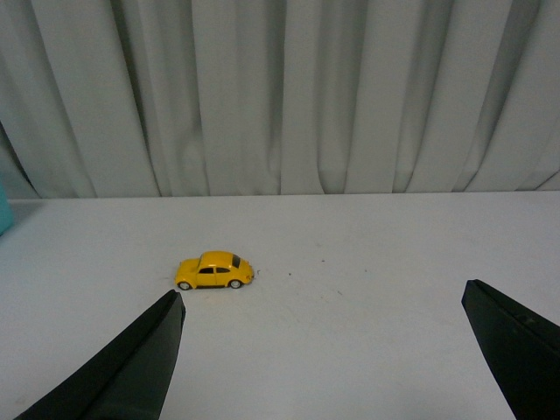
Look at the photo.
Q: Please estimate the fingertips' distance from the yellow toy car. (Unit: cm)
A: 35.2 centimetres
